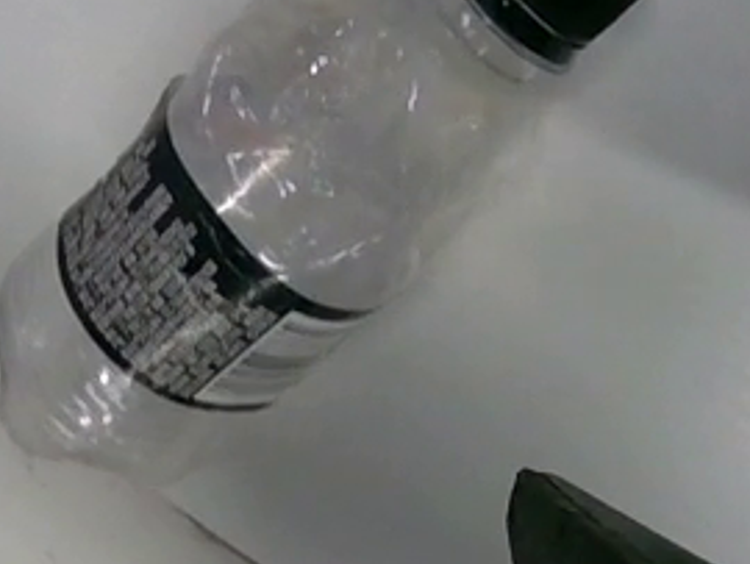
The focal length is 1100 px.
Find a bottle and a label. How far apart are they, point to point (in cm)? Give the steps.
Bottle: at (298, 173), depth ≈ 18.8 cm
Label: at (168, 293), depth ≈ 20.4 cm
Offset across the image ≈ 3.0 cm
Depth offset = 20.4 − 18.8 = 1.6 cm
Straight-line distance = √(offset across the image² + depth offset²) = √(3.0² + 1.6²) = 3.4 cm
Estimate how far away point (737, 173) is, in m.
0.193
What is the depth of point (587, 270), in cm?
21.5
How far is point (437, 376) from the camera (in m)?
0.242
